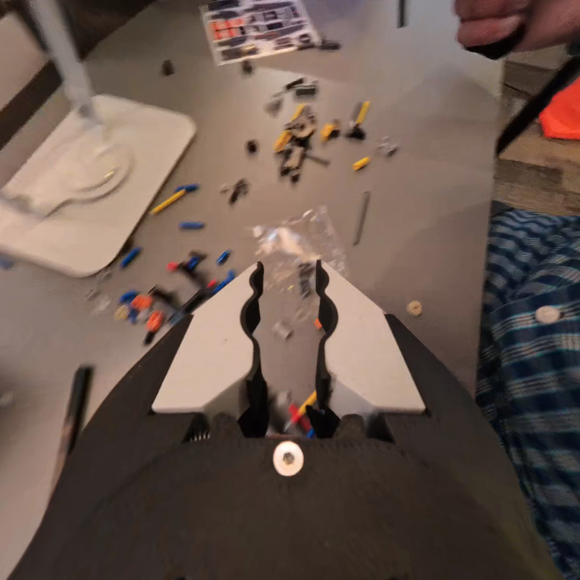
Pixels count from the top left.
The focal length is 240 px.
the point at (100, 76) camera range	340 mm
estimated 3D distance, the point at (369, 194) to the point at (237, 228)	150 mm
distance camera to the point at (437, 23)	361 mm
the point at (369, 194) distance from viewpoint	269 mm
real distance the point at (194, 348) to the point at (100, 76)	474 mm
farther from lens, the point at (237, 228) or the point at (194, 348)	The point at (237, 228)
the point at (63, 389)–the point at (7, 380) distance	53 mm
